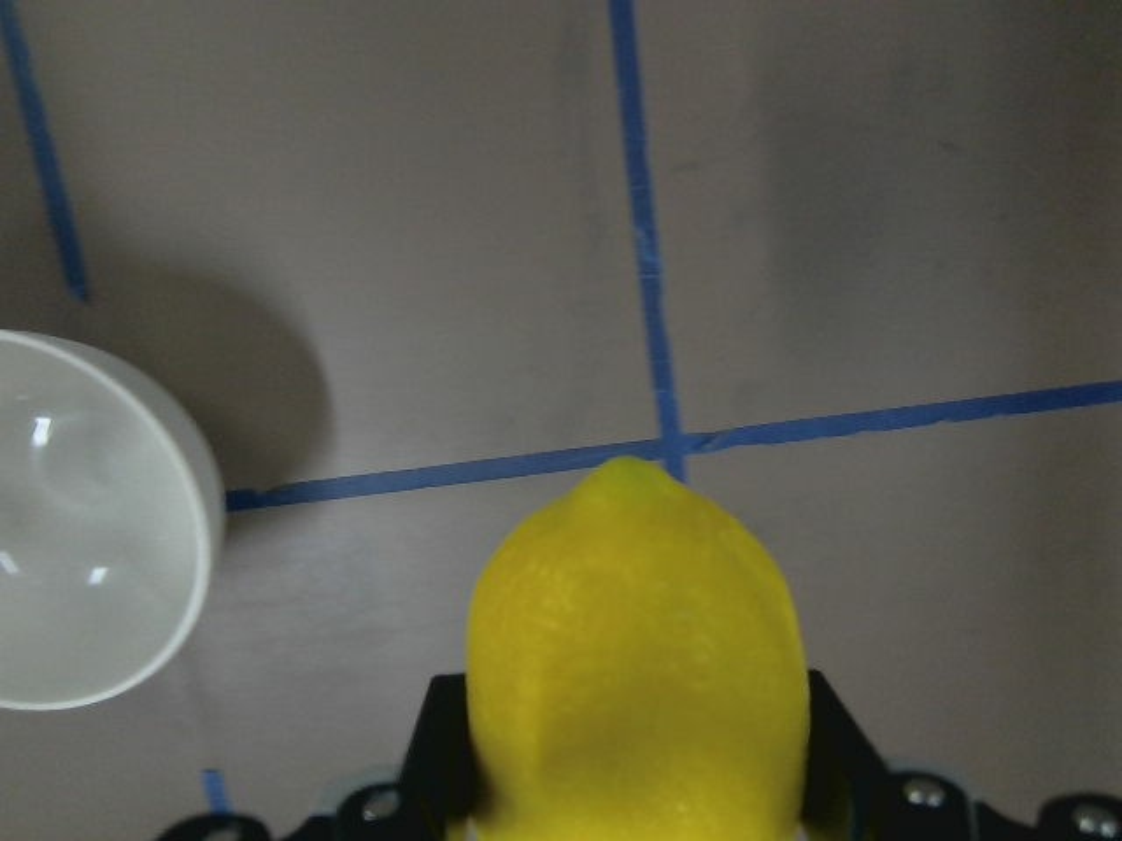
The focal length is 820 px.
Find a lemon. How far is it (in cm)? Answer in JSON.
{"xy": [640, 701], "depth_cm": 12.1}
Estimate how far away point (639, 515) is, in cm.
13.5
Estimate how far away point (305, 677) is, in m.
0.396
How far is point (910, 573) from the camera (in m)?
0.386
